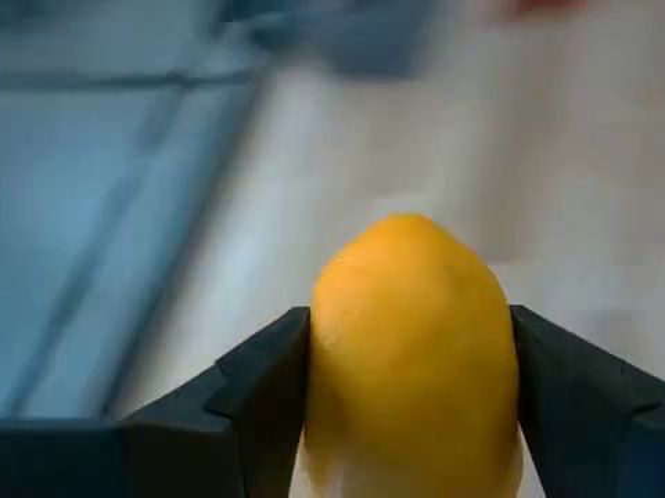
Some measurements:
The spot at pixel 486,25 sits 39.3 cm from the camera.
Relative to the camera, the spot at pixel 655,68 sits at a depth of 31.2 cm.
The camera is separated from the spot at pixel 342,181 by 38.8 cm.
From the lens, the spot at pixel 542,245 is about 29.7 cm away.
The 3D distance between the spot at pixel 655,68 and the spot at pixel 342,181 comes to 25.4 cm.
